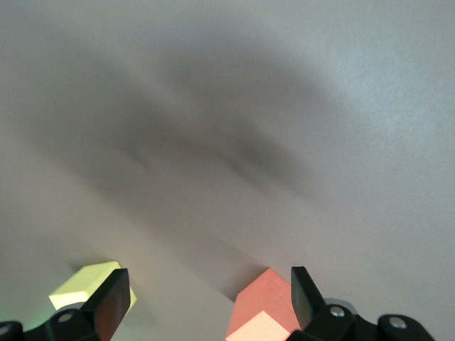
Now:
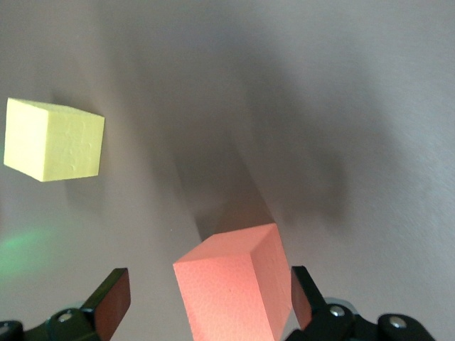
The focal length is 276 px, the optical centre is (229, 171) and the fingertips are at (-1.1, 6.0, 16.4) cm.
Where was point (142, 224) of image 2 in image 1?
[188, 313]
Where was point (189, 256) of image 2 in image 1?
[232, 326]
